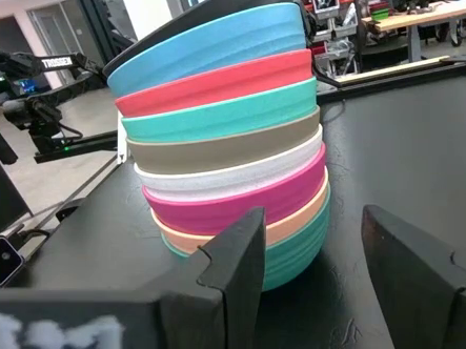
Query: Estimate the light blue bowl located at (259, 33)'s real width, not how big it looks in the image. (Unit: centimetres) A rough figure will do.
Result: 2 centimetres
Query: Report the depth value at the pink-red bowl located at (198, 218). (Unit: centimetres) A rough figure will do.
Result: 22 centimetres
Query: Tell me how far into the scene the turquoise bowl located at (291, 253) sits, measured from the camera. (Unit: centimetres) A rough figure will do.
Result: 25 centimetres
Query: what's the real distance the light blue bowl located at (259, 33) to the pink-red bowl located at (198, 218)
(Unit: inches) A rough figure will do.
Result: 5 inches
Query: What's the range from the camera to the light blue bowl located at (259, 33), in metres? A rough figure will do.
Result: 0.19 metres
